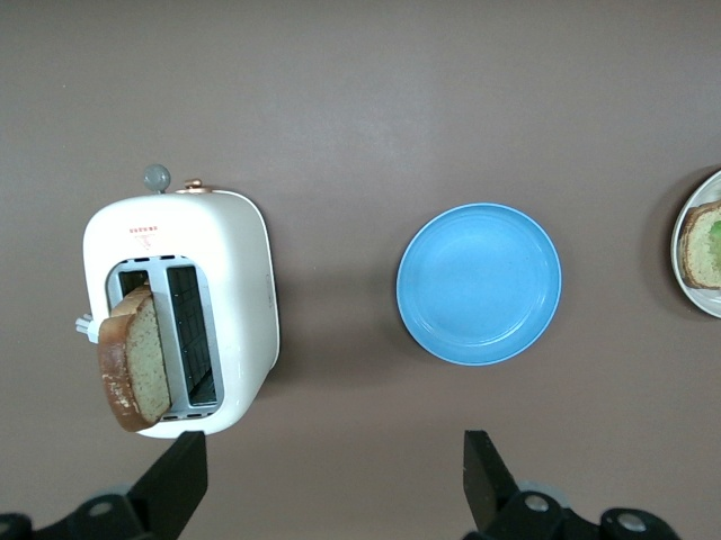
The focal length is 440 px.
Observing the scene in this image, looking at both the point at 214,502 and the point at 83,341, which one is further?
the point at 214,502

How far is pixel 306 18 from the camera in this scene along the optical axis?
1.592ft

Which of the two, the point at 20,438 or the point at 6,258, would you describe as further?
the point at 20,438

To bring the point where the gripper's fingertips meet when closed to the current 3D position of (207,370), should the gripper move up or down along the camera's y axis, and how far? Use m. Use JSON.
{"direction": "down", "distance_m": 0.035}

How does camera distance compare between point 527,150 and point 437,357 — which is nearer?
point 527,150

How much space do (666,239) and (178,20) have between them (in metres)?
0.63

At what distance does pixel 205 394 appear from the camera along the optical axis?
0.41 metres

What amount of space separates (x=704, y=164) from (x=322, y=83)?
1.538 feet

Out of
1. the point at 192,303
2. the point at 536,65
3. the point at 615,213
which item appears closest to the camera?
the point at 192,303

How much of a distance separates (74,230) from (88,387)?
0.665 ft

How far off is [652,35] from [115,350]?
0.64 meters

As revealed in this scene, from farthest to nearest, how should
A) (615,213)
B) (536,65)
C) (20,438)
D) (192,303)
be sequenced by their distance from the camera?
(20,438) → (615,213) → (536,65) → (192,303)

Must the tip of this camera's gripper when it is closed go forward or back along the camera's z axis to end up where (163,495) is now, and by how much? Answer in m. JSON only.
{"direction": "back", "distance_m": 0.046}

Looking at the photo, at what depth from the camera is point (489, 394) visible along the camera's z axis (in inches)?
22.45

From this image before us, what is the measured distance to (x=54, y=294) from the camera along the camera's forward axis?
1.752 feet

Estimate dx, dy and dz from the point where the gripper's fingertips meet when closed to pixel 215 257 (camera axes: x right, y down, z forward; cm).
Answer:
(-11.6, -7.7, 20.7)

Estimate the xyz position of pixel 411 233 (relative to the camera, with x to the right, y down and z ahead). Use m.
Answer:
(0.058, -0.050, 0.531)

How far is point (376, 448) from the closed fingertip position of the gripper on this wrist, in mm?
450

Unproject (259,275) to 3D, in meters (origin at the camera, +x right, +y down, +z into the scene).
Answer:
(-0.111, 0.000, 0.463)

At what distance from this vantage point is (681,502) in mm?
605

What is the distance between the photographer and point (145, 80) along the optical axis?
49.2cm

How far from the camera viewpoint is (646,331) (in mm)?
560

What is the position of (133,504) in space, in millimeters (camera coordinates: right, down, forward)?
(-59, 59, 110)

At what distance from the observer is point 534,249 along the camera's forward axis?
525mm

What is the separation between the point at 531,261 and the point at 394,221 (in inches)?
6.83

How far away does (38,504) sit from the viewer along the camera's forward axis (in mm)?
584

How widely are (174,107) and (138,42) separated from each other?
78 mm
